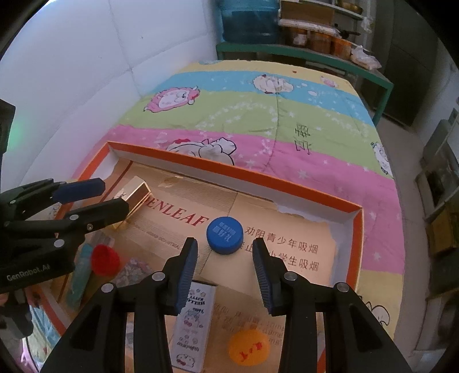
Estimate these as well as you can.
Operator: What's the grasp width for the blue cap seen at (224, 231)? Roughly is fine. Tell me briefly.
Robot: Around 3 centimetres, I'd say.
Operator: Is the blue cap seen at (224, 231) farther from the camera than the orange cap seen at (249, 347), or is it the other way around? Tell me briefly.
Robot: Farther: the blue cap
